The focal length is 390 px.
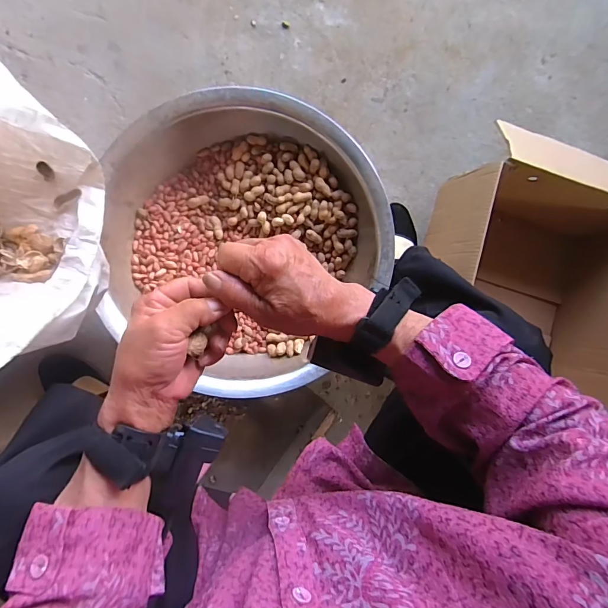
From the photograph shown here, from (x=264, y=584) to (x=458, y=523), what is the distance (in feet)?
0.449

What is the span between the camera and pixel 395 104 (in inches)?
28.60

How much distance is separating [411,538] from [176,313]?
22.6cm

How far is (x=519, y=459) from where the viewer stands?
273 mm

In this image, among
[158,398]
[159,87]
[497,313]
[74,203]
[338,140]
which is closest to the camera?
[158,398]

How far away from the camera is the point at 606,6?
0.756m

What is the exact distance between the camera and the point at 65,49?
0.648 metres

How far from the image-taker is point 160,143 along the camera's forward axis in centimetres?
59.3

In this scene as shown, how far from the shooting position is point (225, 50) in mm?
689

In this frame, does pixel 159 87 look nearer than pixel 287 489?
No

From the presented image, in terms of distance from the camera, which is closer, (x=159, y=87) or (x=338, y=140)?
(x=338, y=140)

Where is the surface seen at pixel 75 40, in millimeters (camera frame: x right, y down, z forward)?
(-380, -438, 649)

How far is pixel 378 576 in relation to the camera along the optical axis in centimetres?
25.0

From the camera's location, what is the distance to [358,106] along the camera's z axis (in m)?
0.720

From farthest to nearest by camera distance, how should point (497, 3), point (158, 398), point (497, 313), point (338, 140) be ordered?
point (497, 3) → point (338, 140) → point (497, 313) → point (158, 398)

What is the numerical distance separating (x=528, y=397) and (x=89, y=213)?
43.4cm

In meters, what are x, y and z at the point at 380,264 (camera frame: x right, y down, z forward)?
(0.118, -0.061, 0.599)

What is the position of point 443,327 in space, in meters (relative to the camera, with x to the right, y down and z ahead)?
(0.107, 0.018, 0.300)

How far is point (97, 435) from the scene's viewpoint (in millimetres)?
270

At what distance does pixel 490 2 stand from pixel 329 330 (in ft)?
2.654

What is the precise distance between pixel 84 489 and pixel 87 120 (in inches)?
24.30

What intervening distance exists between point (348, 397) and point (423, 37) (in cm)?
68.3

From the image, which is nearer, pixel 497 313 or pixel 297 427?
pixel 497 313
